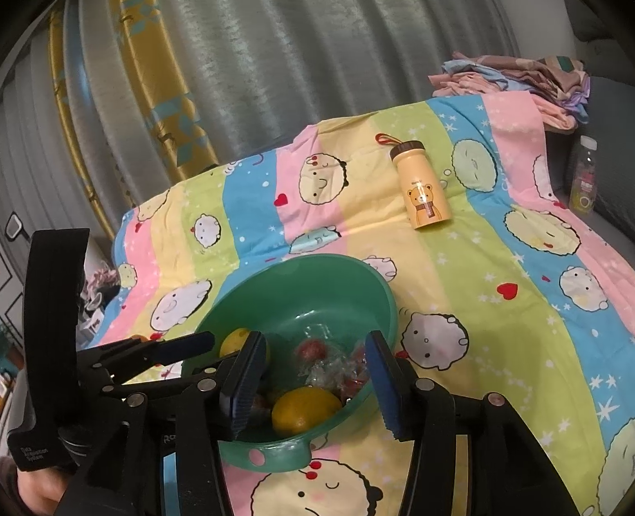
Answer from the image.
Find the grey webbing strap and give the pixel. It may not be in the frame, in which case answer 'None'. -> None
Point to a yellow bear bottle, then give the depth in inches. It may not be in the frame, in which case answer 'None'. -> 421,188, 14 inches
